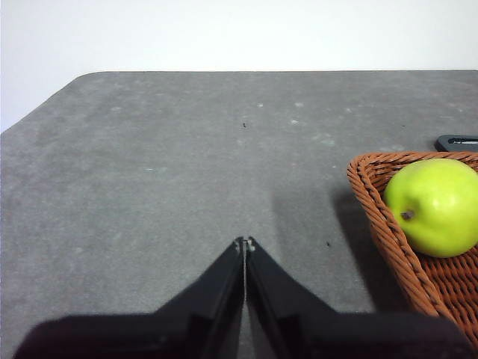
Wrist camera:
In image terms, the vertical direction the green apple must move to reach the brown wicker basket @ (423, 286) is down.
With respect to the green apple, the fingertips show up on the left side of the frame.
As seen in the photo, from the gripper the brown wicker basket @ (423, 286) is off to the right.
